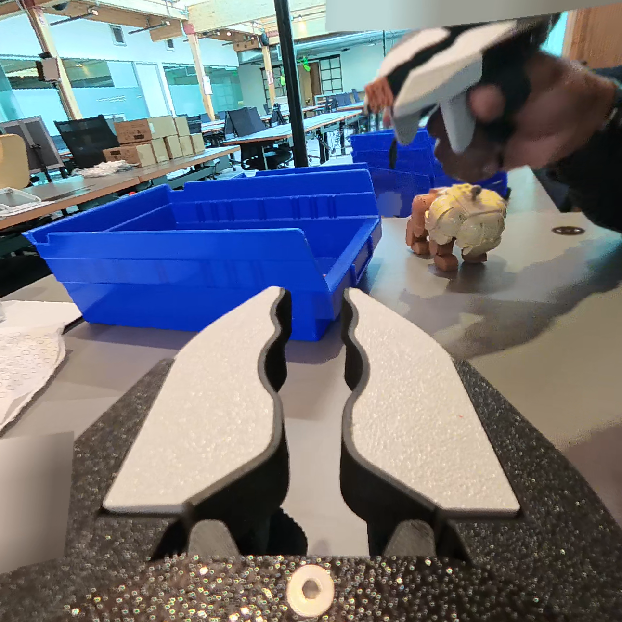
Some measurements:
Under 1 m from the camera, the surface at x=535, y=209? yes
Of the surface at x=299, y=129 and the surface at x=446, y=161, which one is farther from the camera? surface at x=299, y=129
Estimate depth: the surface at x=547, y=147. Use m. Round it. Leave out the unit. 0.29
Which sits closer to the camera, the surface at x=550, y=133 or the surface at x=482, y=499, in this frame? surface at x=482, y=499
How far is the surface at x=251, y=472 from me, looking through this camera? Use m. Round it. Leave out the unit. 0.07
Find the distance between the surface at x=550, y=133 and the surface at x=482, y=499. Use m. Round it. Leave out the unit. 0.31
Kindly provide the distance between the surface at x=446, y=161 and the surface at x=251, y=472. Use m. Round it. Leave out the unit. 0.31
